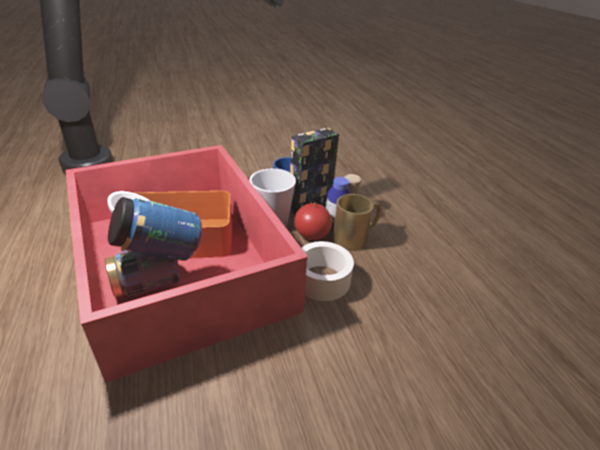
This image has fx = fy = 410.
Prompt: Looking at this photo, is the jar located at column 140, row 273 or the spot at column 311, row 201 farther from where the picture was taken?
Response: The spot at column 311, row 201

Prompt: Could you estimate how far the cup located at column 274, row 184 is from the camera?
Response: 84.4 centimeters

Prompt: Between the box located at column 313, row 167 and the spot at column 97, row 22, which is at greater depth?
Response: The spot at column 97, row 22

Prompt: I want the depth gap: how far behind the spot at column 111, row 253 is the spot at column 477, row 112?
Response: 70.9 centimeters

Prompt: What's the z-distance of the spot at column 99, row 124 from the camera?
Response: 122.7 centimeters

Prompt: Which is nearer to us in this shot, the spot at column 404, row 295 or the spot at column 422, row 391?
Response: The spot at column 422, row 391

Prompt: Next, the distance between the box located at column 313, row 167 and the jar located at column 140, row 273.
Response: 38.4 centimeters

